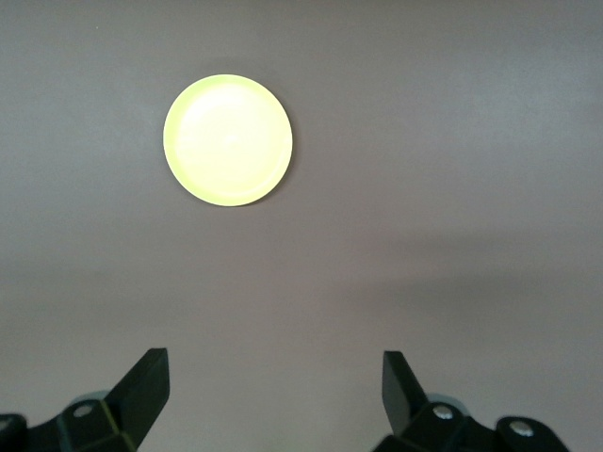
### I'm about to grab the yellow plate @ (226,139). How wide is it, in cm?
Close to 18.4 cm.

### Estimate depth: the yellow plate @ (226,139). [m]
Roughly 0.529 m from the viewpoint.

